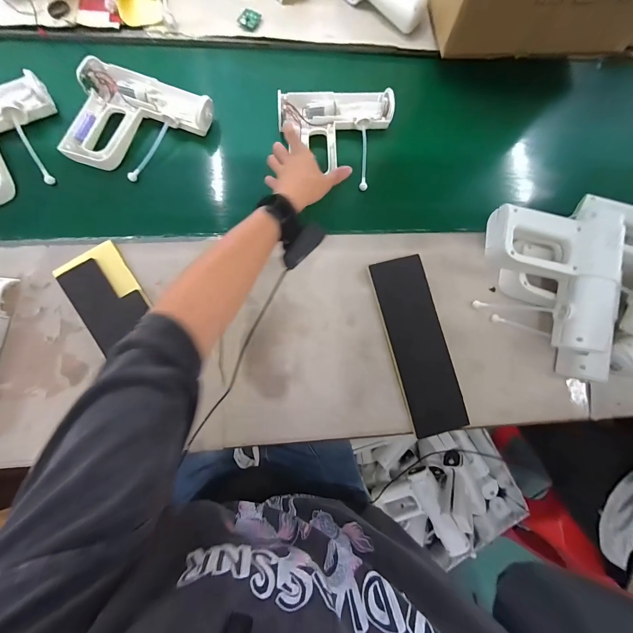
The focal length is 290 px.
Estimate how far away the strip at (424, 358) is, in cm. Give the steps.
Edges: (392, 259), (443, 433)
Real span ≈ 30.4 cm
Span in pixels = √((443 − 392)² + (433 − 259)²) = 181 px
Distance = focal length × real span ÷ span in pixels = 290 × 30.4 ÷ 181 = 48.7 cm
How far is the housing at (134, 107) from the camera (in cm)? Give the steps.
Edges: (76, 73), (212, 122)
Real span ≈ 25.2 cm
Span in pixels = √((212 − 76)² + (122 − 73)²) = 145 px
Distance = focal length × real span ÷ span in pixels = 290 × 25.2 ÷ 145 = 50.4 cm
